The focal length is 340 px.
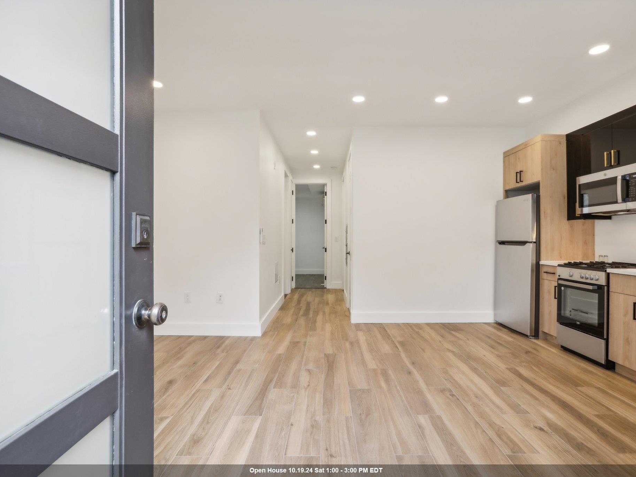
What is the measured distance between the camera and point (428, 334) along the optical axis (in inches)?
153

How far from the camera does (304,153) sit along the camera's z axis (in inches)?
223

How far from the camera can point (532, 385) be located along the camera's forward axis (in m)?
2.55

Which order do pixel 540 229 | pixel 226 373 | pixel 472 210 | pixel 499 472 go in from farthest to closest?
pixel 472 210, pixel 540 229, pixel 226 373, pixel 499 472

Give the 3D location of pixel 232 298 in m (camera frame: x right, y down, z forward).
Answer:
(-0.98, 0.68, 3.90)

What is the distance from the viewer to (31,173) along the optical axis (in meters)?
0.49

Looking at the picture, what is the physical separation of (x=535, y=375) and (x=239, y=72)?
3.52 meters

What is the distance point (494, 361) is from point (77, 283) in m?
3.30

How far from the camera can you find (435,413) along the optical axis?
2.13m

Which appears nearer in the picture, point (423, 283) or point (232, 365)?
point (232, 365)

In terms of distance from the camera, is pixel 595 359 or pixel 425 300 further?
pixel 425 300

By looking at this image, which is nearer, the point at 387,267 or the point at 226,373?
the point at 226,373

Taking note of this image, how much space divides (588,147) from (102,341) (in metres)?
4.20

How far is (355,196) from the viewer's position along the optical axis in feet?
14.5

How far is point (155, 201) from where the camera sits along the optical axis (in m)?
3.91

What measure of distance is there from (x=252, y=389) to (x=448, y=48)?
9.67 ft

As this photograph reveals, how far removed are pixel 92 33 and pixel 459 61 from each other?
290 cm

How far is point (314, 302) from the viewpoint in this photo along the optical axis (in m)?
5.74

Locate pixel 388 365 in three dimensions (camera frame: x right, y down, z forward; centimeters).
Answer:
(61, 108, 294)

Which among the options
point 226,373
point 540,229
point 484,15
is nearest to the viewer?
point 484,15

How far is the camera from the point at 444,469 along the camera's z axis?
5.35ft

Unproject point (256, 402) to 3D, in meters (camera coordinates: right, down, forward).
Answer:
(-0.41, 1.10, 2.30)

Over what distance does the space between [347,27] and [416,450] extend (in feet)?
8.68
